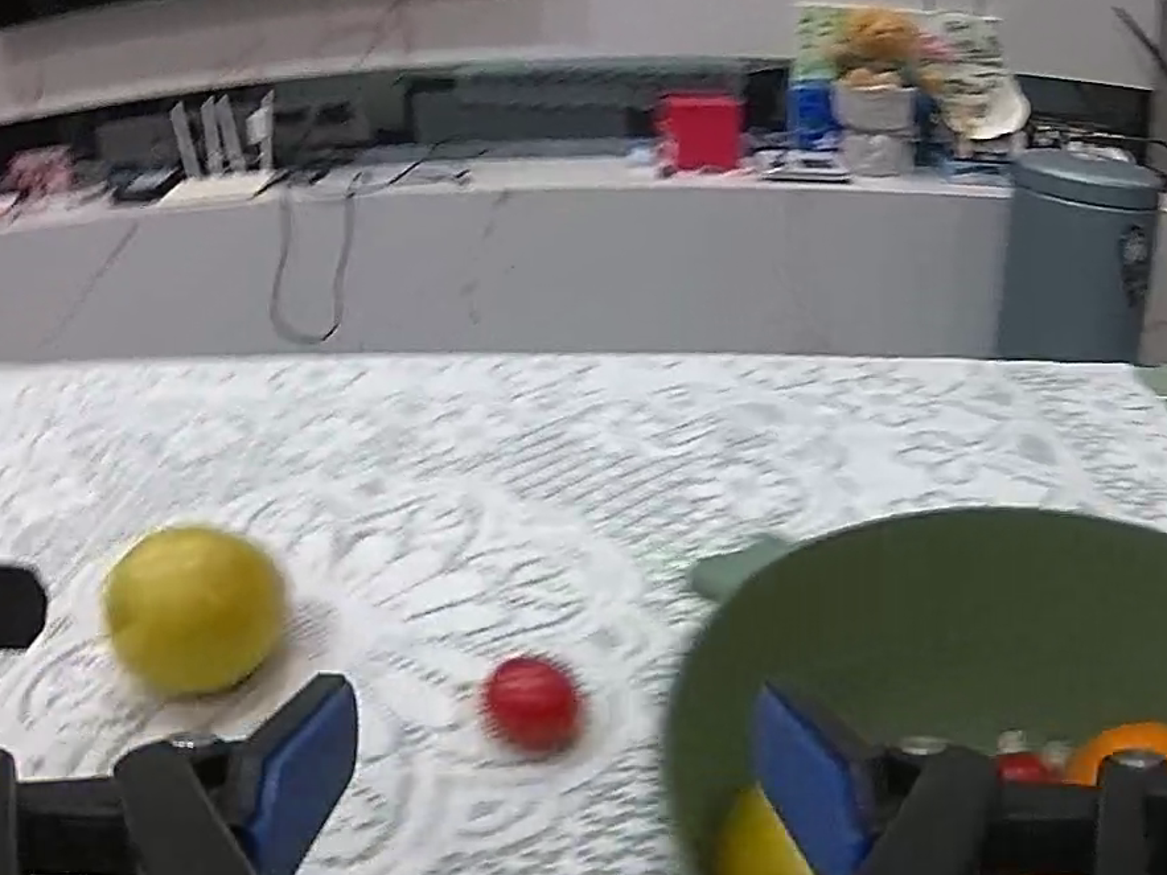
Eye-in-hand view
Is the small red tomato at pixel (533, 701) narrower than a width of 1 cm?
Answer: no
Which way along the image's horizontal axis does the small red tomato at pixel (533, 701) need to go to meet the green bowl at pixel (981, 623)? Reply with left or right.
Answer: right
